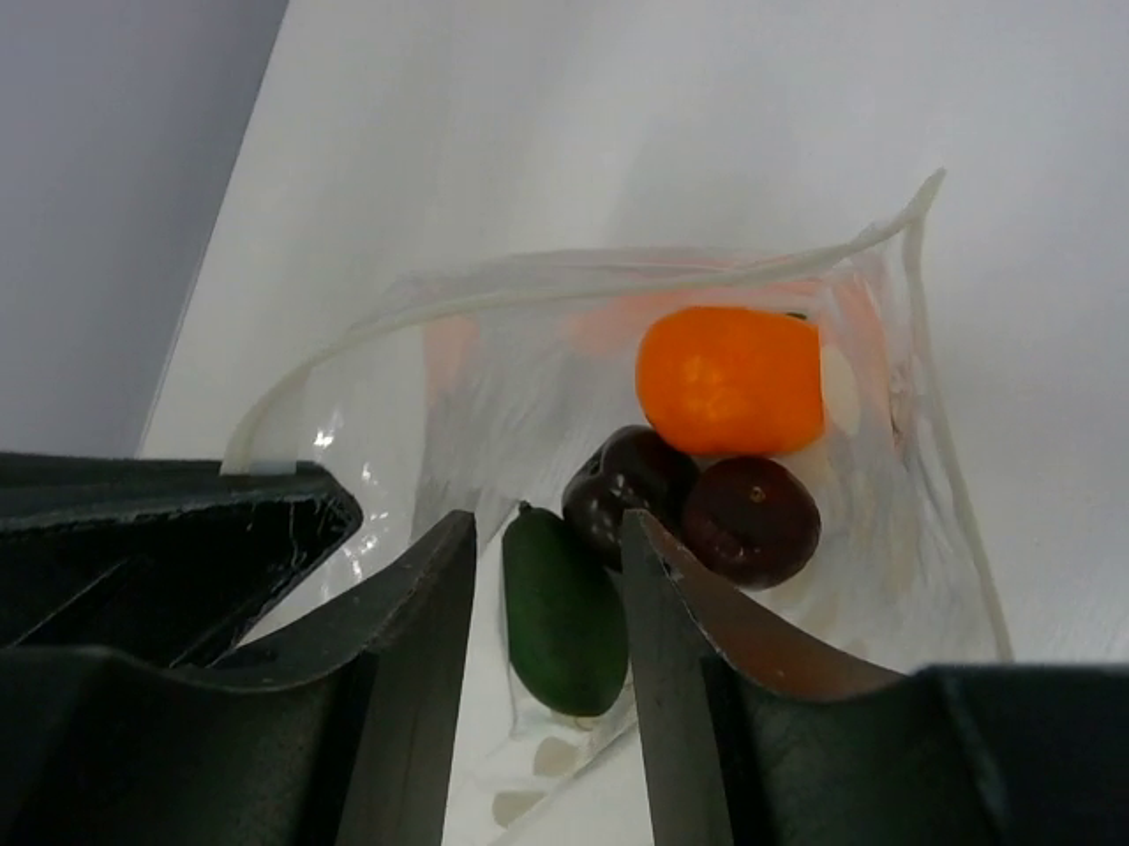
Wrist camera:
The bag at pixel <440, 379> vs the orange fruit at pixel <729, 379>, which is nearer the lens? the orange fruit
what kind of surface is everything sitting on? It's all on a plain, smooth white surface.
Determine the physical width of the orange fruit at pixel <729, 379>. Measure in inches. 2.9 in
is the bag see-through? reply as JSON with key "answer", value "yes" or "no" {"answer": "yes"}
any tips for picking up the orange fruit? Grip it gently around its sides so it doesn't get squashed, and keep the jaws clear of the thin plastic.
